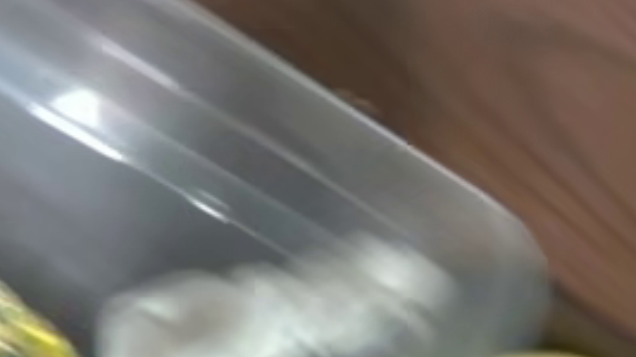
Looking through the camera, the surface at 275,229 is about 0.285m away.
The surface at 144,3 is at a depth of 0.289m.
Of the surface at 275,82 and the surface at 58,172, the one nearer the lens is the surface at 58,172.
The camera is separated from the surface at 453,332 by 0.297m.
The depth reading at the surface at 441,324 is 0.297m.
